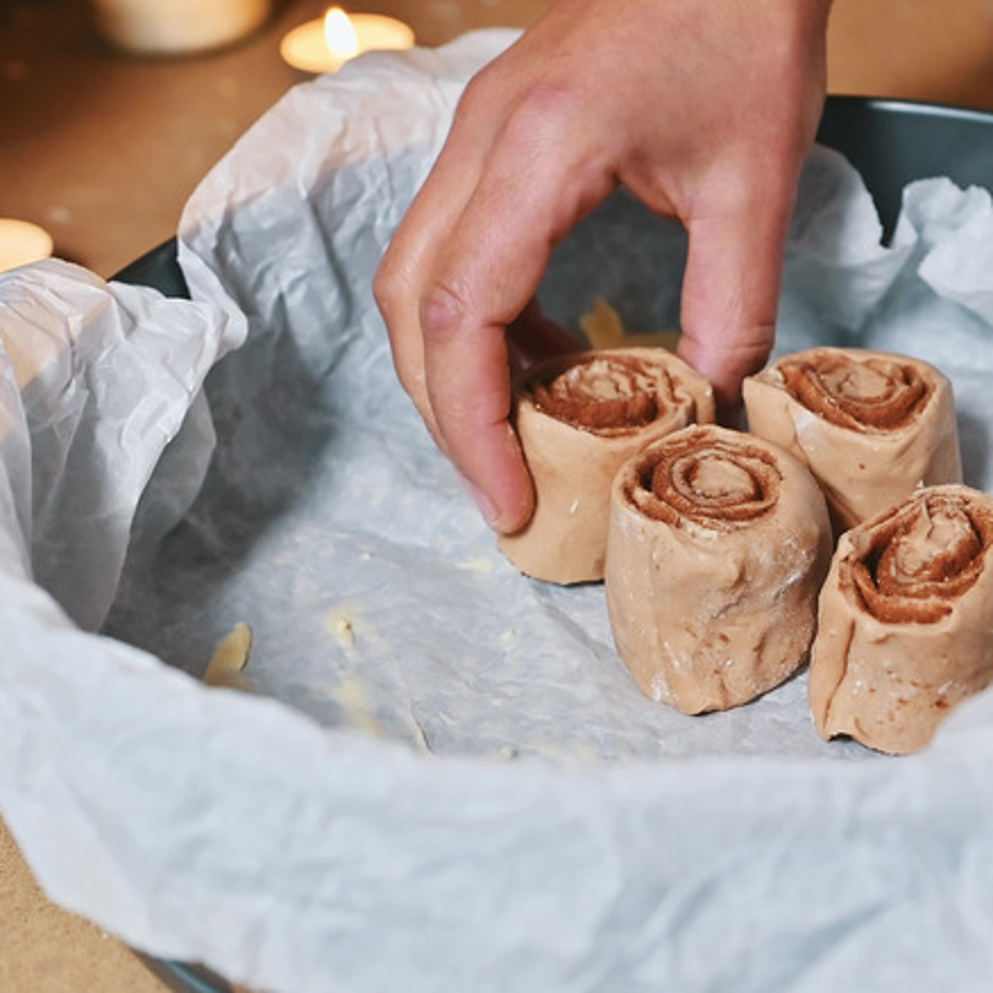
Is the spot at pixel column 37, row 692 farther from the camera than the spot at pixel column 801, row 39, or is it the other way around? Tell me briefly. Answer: It would be the spot at pixel column 801, row 39.
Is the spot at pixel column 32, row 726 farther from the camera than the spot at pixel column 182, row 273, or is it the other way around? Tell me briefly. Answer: It would be the spot at pixel column 182, row 273.
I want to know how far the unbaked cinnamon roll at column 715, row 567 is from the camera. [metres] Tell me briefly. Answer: Estimated at 0.548 meters.
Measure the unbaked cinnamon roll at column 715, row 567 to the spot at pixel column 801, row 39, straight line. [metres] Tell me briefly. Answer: 0.129 meters
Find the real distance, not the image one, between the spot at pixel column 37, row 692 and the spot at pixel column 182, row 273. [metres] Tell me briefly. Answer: About 0.170 meters, straight-line.
